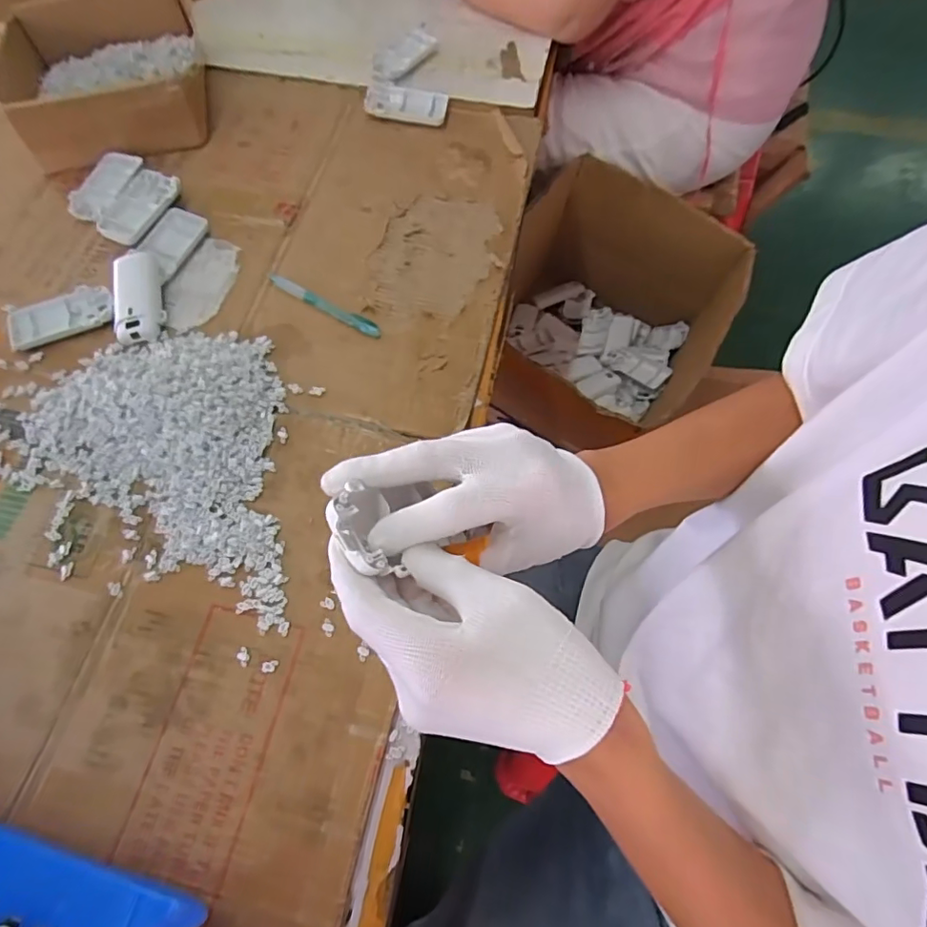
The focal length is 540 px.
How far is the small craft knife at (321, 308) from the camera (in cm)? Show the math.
Opposite edges: (269, 277), (381, 334)
Actual size across the view: about 12.2 cm
Size in the image = sqrt((381 - 269)^2 + (334 - 277)^2) = 126 px
Distance from the camera = focal length * actual size / size in the image = 540 * 12.2 / 126 = 52.3 cm
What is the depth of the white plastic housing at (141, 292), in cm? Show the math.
Opposite edges: (133, 250), (140, 343)
Actual size across the view: about 9.0 cm
Size in the image = sqrt((140 - 133)^2 + (343 - 250)^2) = 93 px
Distance from the camera = focal length * actual size / size in the image = 540 * 9.0 / 93 = 52.3 cm
